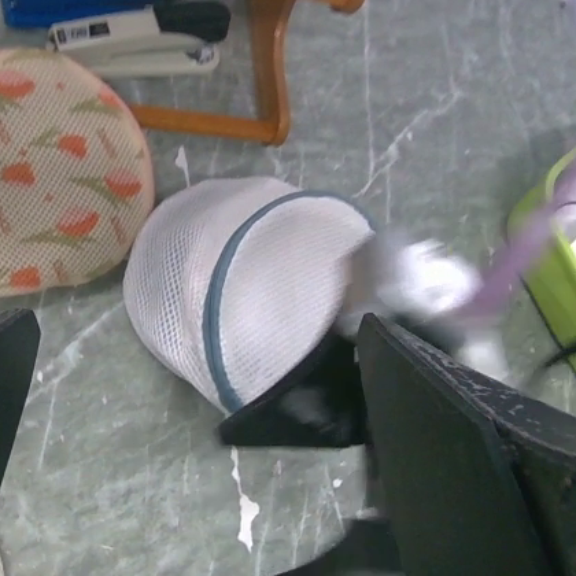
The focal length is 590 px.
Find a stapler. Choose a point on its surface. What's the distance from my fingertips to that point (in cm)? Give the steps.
Where the fingertips would meet: pixel (196, 320), depth ≈ 14.9 cm
Stapler: pixel (155, 40), depth ≈ 47.5 cm
Forward = object depth - fingertip depth = 47.5 - 14.9 = 32.6 cm
Right of the fingertips ≈ -4.6 cm
Down from the fingertips ≈ -18.7 cm
Distance = √(forward² + right² + down²) = √(32.6² + (-4.6)² + (-18.7)²) = 37.9 cm
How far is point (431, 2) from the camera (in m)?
0.71
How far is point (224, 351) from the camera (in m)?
0.35
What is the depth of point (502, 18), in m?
0.76
